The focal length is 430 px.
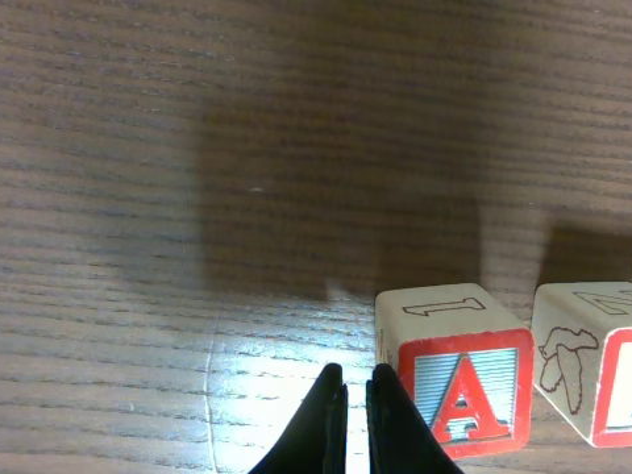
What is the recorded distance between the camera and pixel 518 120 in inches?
4.17

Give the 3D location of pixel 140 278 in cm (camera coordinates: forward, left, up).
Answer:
(11.2, 4.4, -1.1)

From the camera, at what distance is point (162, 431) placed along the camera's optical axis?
0.122m

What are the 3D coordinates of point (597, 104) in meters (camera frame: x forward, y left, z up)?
(0.105, -0.074, 0.035)

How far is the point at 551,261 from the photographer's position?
11.4 centimetres

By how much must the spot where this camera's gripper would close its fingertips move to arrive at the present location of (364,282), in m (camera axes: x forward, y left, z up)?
(0.019, -0.006, 0.022)

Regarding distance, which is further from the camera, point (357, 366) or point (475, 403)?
point (357, 366)

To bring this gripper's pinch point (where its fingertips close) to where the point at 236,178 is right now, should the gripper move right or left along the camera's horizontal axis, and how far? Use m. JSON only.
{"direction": "left", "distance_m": 0.027}

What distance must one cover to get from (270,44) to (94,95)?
4.2cm

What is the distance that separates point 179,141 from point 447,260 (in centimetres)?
7.4

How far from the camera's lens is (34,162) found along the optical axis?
0.106 m

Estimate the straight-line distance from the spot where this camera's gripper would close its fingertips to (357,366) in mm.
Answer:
25

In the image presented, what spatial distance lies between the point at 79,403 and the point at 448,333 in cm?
9.9

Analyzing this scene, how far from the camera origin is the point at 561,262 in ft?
0.376

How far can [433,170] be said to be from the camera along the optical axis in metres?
0.108

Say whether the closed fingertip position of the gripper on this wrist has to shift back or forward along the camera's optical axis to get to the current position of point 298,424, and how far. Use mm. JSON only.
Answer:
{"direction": "back", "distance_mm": 25}

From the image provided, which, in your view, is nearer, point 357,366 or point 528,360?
point 528,360

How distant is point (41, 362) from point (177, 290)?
0.040 metres

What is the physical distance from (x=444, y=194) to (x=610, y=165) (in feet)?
0.154

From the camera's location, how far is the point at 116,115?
0.104 m

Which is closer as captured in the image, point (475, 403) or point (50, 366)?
point (475, 403)

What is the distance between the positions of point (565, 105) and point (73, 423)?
156 millimetres

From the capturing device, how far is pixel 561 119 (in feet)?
0.348

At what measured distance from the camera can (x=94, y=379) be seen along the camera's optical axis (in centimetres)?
11.8

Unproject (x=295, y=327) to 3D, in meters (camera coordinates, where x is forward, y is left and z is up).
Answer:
(0.116, 0.005, -0.024)
